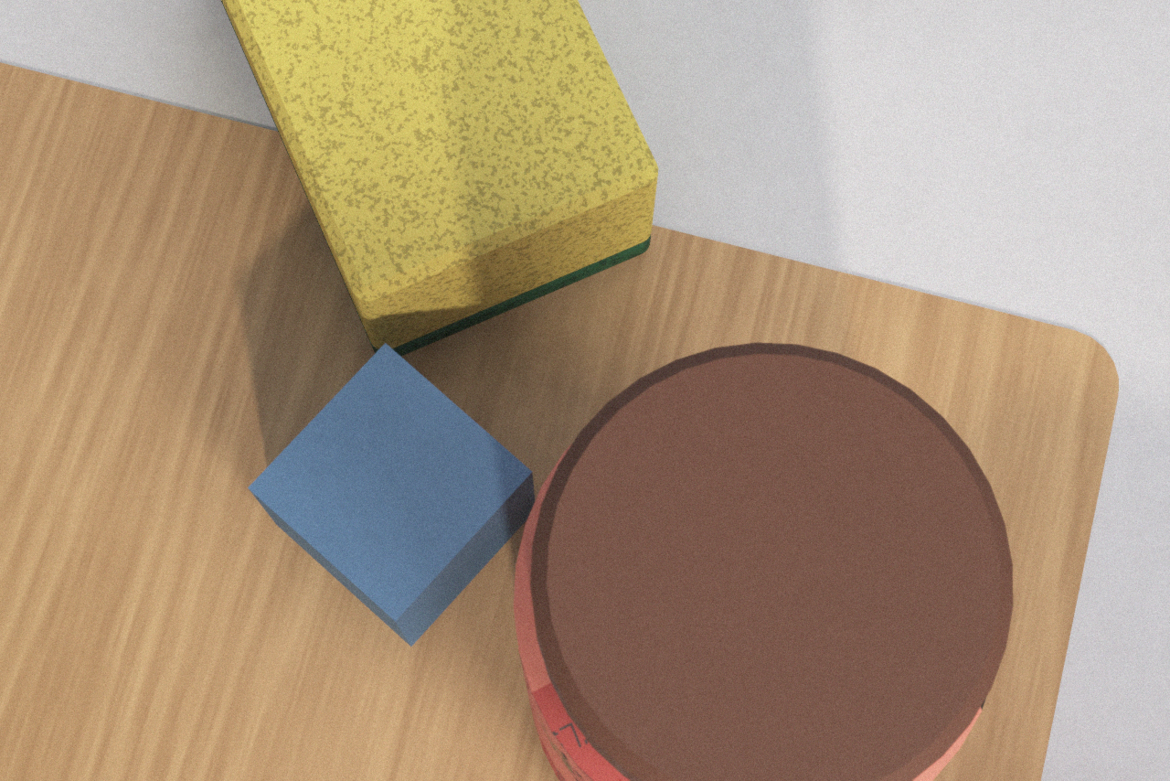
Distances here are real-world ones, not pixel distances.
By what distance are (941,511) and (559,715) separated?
0.05 metres

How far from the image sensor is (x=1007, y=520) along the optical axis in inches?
14.39

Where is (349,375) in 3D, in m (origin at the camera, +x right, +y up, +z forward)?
(-0.043, 0.003, 0.372)

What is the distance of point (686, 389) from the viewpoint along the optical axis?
0.803 feet

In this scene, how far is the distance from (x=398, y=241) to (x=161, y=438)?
0.217ft

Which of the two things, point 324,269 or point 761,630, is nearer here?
point 761,630

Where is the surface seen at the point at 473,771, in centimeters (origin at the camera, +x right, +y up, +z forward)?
(-2.0, -6.7, 35.4)

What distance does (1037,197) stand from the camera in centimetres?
38.2

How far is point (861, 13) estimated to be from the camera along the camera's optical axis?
15.39 inches

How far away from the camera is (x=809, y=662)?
0.776 feet

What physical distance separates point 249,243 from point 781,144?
10.3 cm

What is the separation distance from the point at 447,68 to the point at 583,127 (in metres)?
0.03

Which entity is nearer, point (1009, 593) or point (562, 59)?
point (1009, 593)

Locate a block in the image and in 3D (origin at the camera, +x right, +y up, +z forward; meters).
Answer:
[397, 494], at (-0.031, -0.017, 0.332)

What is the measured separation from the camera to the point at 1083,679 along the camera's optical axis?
35.9 cm

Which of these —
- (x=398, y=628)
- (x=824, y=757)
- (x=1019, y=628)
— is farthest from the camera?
(x=1019, y=628)

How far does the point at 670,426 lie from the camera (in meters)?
0.24

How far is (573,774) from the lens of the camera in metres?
0.28
